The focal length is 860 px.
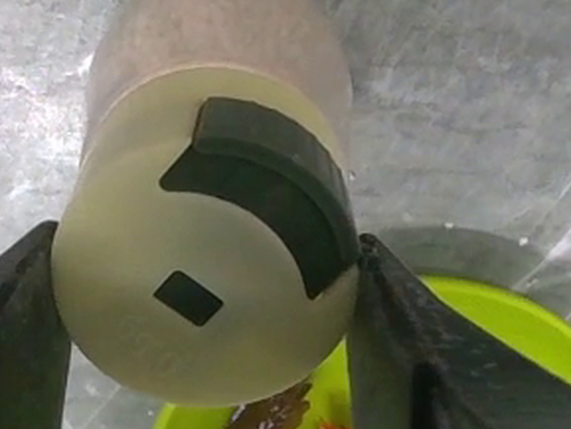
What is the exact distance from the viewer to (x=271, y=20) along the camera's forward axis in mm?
182

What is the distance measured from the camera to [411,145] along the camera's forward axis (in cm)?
23.8

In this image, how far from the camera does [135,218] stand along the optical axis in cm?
12.2

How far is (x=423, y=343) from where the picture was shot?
0.096 m

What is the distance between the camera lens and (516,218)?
250 millimetres

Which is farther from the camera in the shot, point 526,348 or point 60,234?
point 526,348

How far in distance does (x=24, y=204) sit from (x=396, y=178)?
0.344ft

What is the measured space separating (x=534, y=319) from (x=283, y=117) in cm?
13.7

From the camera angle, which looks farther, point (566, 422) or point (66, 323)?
point (66, 323)

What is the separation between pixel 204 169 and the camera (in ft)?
0.396

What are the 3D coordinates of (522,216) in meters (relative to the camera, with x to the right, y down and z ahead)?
(0.068, 0.000, 0.250)

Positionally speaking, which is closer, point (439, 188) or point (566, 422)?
point (566, 422)

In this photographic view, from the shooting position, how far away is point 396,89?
0.230m

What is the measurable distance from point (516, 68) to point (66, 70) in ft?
0.395

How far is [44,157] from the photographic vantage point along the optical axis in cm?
23.2

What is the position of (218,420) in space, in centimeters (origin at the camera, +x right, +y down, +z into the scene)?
(-2.0, 6.1, 26.1)

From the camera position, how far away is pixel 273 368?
13.3cm

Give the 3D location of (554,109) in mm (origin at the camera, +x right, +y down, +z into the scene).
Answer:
(73, -29, 235)

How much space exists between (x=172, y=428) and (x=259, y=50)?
0.437 feet

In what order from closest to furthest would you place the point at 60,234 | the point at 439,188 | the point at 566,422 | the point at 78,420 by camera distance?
the point at 566,422 → the point at 60,234 → the point at 439,188 → the point at 78,420

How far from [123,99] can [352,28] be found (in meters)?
0.096

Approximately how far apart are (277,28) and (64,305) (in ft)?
0.269

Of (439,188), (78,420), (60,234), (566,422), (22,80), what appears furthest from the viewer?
(78,420)
